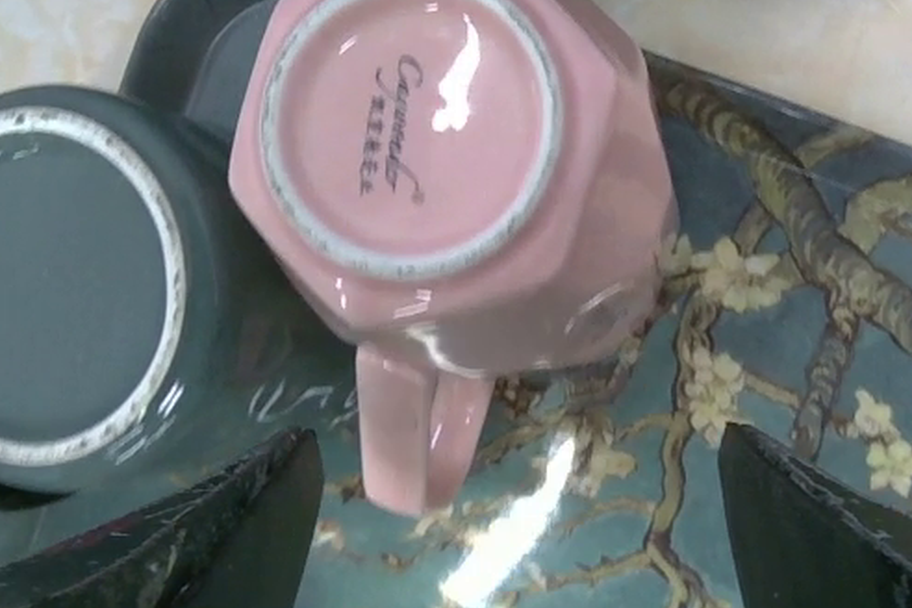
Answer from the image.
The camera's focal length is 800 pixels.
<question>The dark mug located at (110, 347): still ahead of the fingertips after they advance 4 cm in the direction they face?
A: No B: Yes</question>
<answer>A</answer>
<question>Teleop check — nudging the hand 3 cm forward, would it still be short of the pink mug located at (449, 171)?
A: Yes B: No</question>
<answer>B</answer>
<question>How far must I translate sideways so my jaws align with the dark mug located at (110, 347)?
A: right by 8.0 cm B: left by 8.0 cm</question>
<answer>B</answer>
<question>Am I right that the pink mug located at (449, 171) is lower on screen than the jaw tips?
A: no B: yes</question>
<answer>A</answer>
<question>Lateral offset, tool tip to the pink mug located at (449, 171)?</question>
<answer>Left by 0.9 cm</answer>
